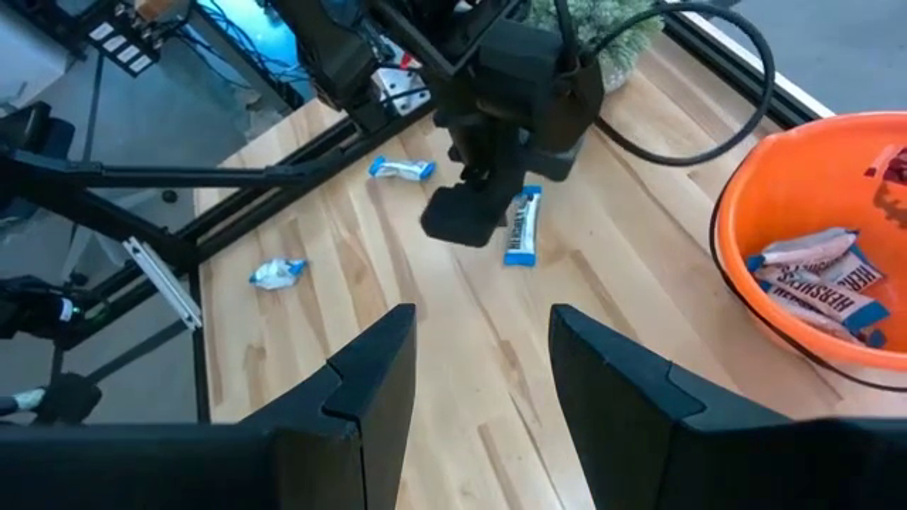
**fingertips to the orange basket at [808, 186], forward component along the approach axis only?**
9.6 inches

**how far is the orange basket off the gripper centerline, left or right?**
Right 10.2 inches

